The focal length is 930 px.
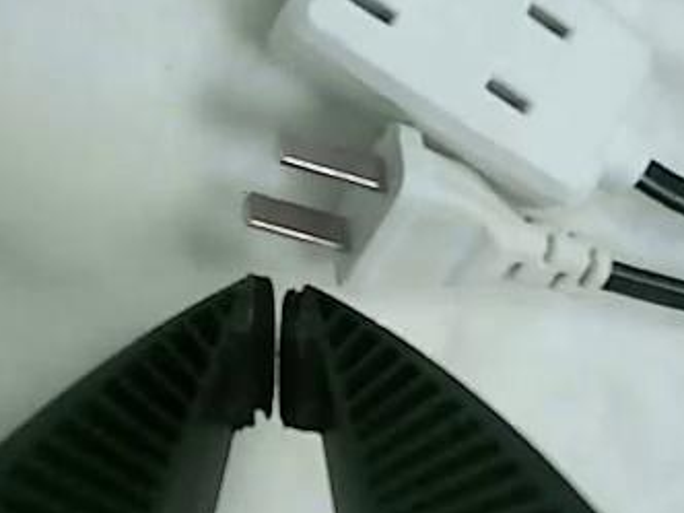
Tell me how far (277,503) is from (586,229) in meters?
0.06

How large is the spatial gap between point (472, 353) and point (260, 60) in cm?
5.3

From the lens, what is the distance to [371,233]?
12.4 centimetres

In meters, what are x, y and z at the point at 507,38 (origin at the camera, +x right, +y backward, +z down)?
(0.021, -0.119, -0.028)

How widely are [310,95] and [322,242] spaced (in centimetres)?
2.3

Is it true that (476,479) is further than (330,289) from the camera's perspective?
No

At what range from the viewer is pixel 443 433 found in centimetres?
10.1

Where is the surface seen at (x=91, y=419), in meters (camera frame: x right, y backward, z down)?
(-0.027, -0.102, 0.018)

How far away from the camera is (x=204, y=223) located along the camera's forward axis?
0.13m

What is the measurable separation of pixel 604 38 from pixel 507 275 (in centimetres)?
3.5

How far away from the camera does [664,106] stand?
0.471ft

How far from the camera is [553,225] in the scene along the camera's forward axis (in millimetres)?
139

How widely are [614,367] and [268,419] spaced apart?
0.05 meters

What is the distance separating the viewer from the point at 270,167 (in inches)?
5.31

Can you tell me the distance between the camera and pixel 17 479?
0.306ft

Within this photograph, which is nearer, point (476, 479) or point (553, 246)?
point (476, 479)

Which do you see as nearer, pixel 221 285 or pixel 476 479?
pixel 476 479

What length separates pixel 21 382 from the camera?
130 mm

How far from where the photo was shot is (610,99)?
0.401 ft

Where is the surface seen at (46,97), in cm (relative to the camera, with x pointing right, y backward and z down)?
(-4.2, -13.1, -2.3)
